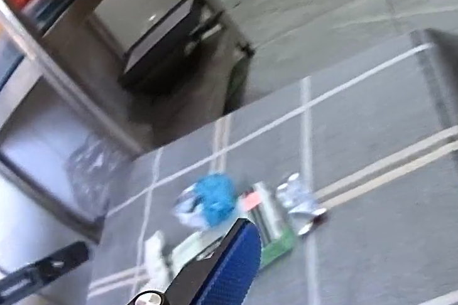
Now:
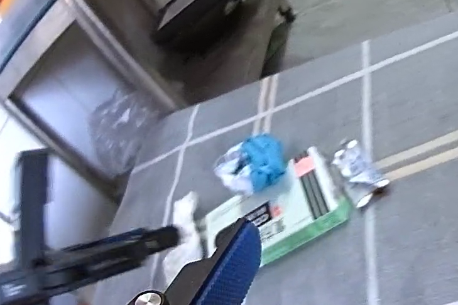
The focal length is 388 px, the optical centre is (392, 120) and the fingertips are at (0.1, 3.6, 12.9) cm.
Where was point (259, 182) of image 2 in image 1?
[212, 218]
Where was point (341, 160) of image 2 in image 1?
[284, 192]
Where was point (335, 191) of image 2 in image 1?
[279, 221]
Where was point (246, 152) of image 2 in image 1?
[199, 192]
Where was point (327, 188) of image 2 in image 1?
[271, 220]
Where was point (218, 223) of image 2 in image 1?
[181, 258]
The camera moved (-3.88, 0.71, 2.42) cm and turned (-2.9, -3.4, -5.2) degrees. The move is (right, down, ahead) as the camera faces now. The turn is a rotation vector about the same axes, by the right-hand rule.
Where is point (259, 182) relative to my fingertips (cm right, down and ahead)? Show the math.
Same point in image 1: (212, 218)
Lens distortion: too large to triangulate
Depth: about 28.8 cm
Right of the camera: about -10.5 cm
Down from the camera: about 4.9 cm
From the fingertips = (right, down, depth) - fingertips = (-10.5, 4.9, 28.8) - (0.1, 3.6, 12.9) = (-10.6, 1.3, 15.9) cm
Would the fingertips close on that exact spot? no
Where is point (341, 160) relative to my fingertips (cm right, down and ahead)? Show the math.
Same point in image 1: (284, 192)
Lens distortion: too large to triangulate
Depth: about 31.1 cm
Right of the camera = (x - centre x) * depth / focal length = (341 - 392) * 31.1 / 388 = -4.1 cm
Down from the camera = (y - centre y) * depth / focal length = (160 - 120) * 31.1 / 388 = 3.2 cm
From the fingertips = (right, down, depth) - fingertips = (-4.1, 3.2, 31.1) - (0.1, 3.6, 12.9) = (-4.2, -0.4, 18.2) cm
Would the fingertips close on that exact spot? no
